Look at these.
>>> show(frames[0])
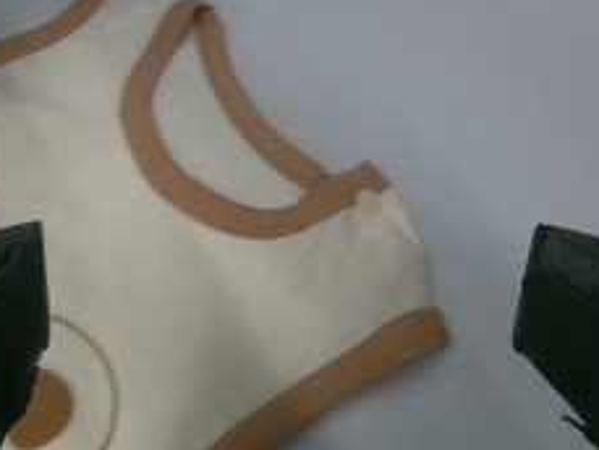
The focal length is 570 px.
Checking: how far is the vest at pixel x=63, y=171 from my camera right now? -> 8.3 in from the camera.
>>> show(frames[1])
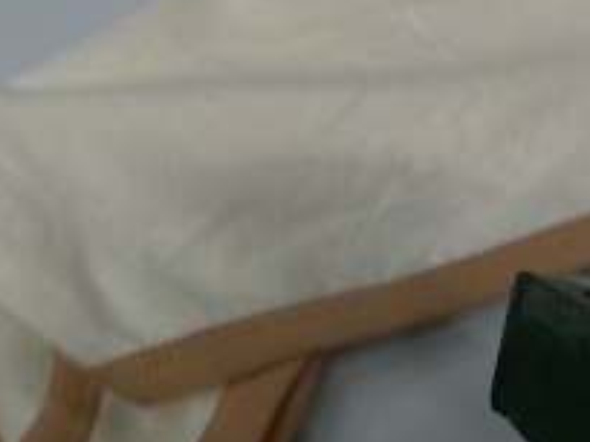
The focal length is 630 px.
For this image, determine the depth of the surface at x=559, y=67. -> I'd estimate 8.2 in.
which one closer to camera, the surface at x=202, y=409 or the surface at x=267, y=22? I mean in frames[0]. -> I'd say the surface at x=202, y=409.
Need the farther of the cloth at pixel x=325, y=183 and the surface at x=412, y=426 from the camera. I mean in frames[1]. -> The cloth at pixel x=325, y=183 is farther.
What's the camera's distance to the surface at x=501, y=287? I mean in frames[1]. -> Roughly 6.0 in from the viewpoint.
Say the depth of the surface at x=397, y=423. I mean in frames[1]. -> Looks like 5.6 in.
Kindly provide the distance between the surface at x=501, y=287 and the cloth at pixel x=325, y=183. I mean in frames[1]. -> Approximately 2.1 in.
